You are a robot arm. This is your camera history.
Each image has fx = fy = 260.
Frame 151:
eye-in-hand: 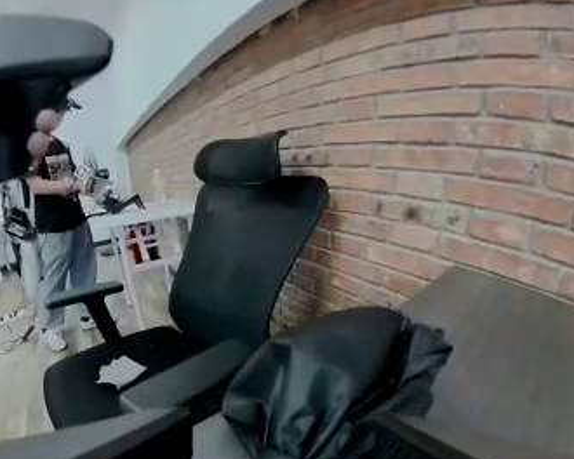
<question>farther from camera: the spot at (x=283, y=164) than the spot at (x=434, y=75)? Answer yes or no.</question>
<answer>Yes</answer>
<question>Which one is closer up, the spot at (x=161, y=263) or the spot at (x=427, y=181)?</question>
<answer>The spot at (x=427, y=181)</answer>
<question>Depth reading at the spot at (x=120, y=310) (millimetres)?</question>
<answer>1641 millimetres</answer>
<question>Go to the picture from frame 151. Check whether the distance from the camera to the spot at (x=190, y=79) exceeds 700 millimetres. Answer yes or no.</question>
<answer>Yes</answer>
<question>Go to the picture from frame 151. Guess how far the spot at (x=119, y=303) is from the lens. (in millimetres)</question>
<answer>1738 millimetres</answer>
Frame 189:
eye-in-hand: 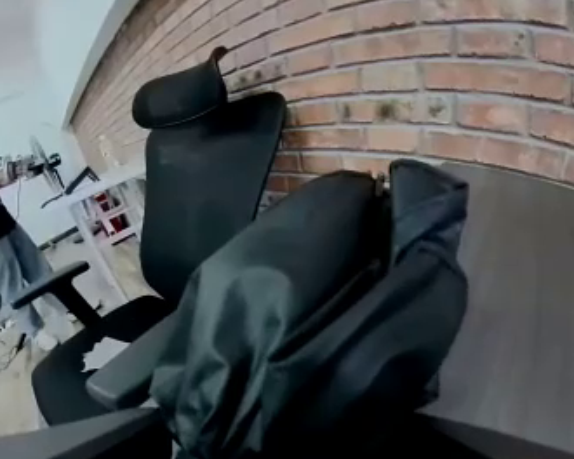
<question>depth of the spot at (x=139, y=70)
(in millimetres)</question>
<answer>1038 millimetres</answer>
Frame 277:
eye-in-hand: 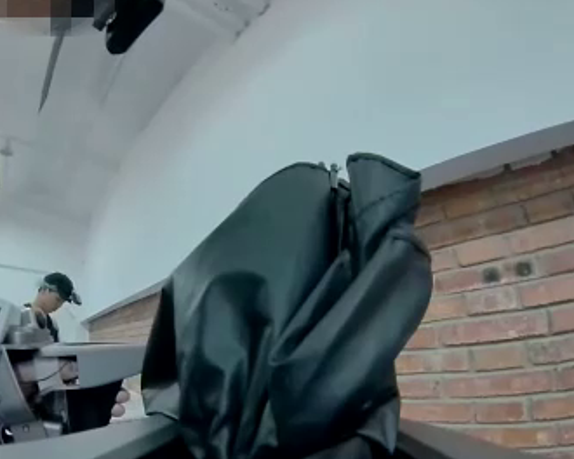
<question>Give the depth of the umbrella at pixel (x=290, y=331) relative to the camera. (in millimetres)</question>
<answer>69 millimetres</answer>
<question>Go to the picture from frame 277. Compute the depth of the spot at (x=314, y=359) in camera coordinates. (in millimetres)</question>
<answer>64 millimetres</answer>
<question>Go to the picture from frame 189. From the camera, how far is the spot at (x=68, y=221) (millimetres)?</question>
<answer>2855 millimetres</answer>
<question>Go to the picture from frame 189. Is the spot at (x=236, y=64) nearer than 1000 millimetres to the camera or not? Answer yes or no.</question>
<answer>Yes</answer>
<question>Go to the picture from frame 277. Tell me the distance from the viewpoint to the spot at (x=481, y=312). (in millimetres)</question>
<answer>463 millimetres</answer>
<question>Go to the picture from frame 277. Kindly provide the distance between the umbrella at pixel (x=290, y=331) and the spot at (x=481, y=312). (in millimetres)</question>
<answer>584 millimetres</answer>
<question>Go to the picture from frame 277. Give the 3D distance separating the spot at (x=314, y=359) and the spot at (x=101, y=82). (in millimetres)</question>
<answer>2641 millimetres</answer>
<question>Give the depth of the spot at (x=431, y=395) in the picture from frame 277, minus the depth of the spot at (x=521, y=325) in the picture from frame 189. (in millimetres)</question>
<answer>318 millimetres</answer>
